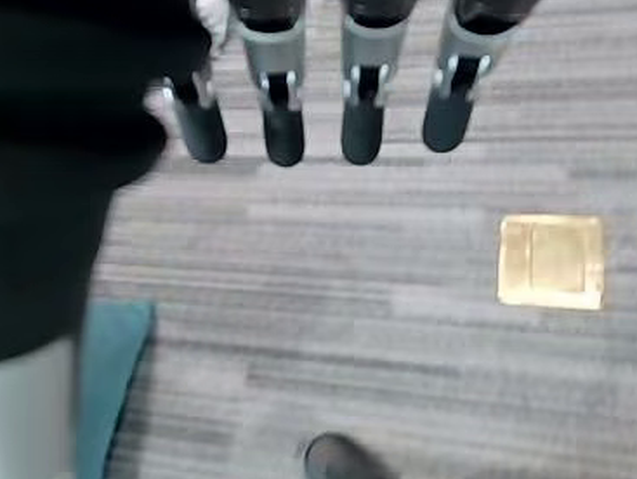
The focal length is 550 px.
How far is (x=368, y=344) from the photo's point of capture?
0.64m

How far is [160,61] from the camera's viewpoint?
2.46 inches

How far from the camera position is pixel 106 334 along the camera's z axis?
68.6 centimetres

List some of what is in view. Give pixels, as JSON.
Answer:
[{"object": "small brass floor plate", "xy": [552, 262]}]

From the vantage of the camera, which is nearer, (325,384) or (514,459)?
(514,459)

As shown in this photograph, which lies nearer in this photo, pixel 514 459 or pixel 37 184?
pixel 37 184

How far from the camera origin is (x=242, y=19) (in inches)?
4.81

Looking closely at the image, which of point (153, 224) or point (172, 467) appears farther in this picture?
point (153, 224)

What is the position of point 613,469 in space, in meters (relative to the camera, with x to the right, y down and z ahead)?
(0.292, 0.228, 0.536)

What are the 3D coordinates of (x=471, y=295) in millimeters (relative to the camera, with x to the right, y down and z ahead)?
(178, 66, 634)

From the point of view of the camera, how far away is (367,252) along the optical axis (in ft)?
2.25

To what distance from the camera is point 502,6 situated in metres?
0.09

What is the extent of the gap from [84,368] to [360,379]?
13.07 inches

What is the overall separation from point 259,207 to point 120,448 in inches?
13.53

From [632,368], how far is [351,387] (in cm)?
29.8

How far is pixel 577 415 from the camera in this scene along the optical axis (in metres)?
0.56

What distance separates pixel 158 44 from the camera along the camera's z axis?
0.06 m

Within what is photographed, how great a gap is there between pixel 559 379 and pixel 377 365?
195mm
